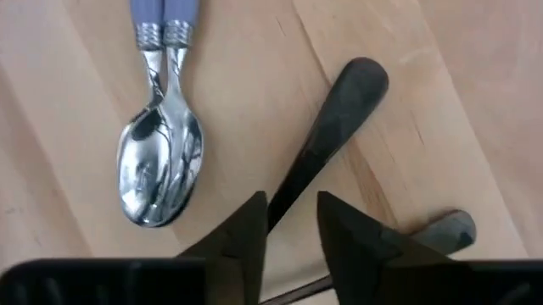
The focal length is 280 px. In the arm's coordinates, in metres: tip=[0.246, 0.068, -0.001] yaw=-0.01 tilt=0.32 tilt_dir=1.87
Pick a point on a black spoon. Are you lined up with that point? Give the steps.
Black spoon: pixel (327, 131)
Where the gripper would land: (297, 198)
Gap right in the picture ≈ 0.011 m
Gap up in the picture ≈ 0.027 m
Picture right, in the arm's axes = (cos(yaw), sin(yaw)) = (cos(-0.01), sin(-0.01)) = (1.000, -0.010)
Picture up, in the arm's axes = (-sin(yaw), cos(yaw)) = (0.010, 1.000)
Move = gap right * picture right + gap up * picture up = 0.011 * (1.000, -0.010) + 0.027 * (0.010, 1.000) = (0.011, 0.027) m
Target = tip + move = (0.246, 0.068) + (0.011, 0.027) = (0.257, 0.095) m
Length of the move = sqrt(0.011^2 + 0.027^2) = 0.029 m
Lined up (within 0.02 m)? 0.029 >= 0.02, so no
